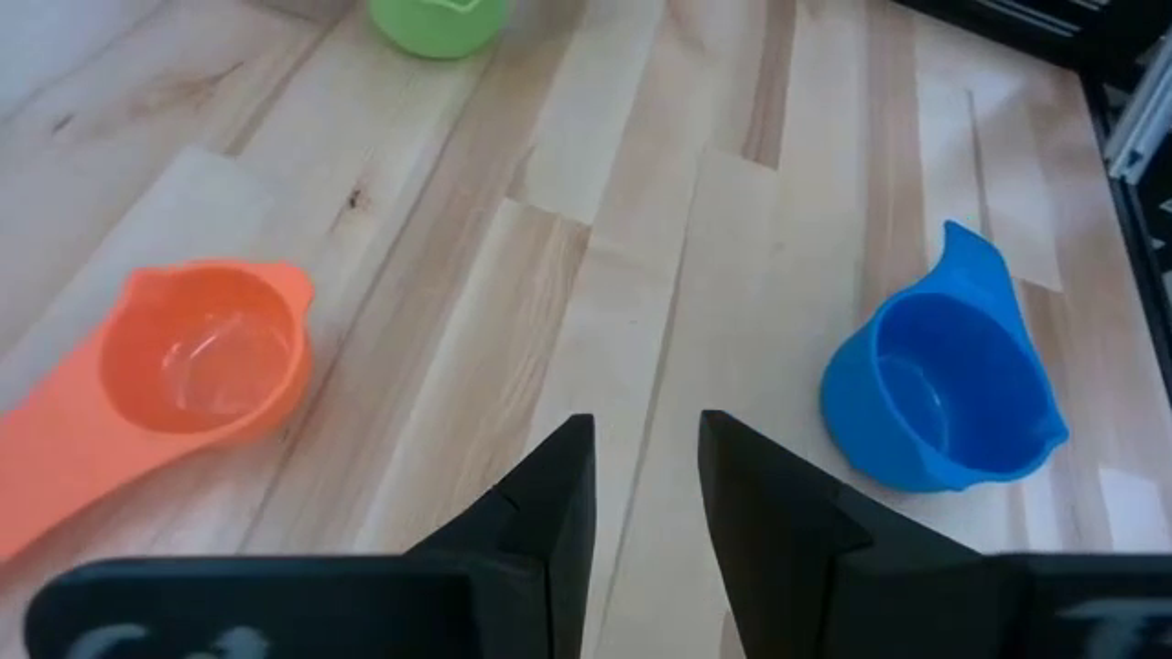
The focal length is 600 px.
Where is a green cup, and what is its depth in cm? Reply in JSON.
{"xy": [442, 28], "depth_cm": 28.5}
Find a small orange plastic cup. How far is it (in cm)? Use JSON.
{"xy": [180, 381], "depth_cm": 20.0}
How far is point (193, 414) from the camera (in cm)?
19.6
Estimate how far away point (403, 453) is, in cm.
21.5
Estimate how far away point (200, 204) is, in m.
0.24
